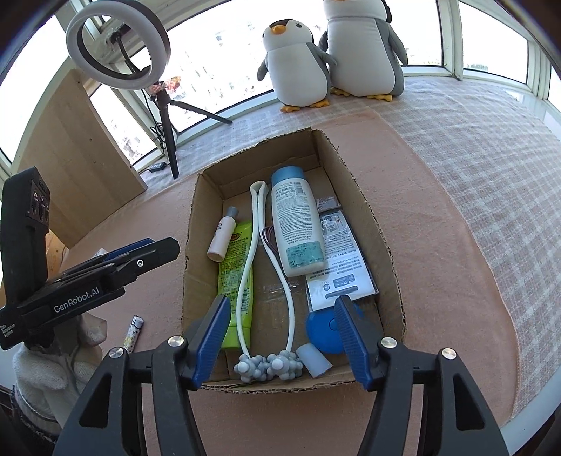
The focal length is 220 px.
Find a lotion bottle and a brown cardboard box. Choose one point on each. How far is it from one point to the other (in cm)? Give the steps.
Lotion bottle: at (298, 235), depth ≈ 19.8 cm
Brown cardboard box: at (223, 186), depth ≈ 29.7 cm
Difference across the image ≈ 12.5 cm
Depth difference = 29.7 − 19.8 = 9.9 cm
Total distance = √(difference across the image² + depth difference²) = √(12.5² + 9.9²) = 15.9 cm
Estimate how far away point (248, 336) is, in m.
0.19
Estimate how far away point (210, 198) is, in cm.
27.7
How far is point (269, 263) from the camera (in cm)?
23.6
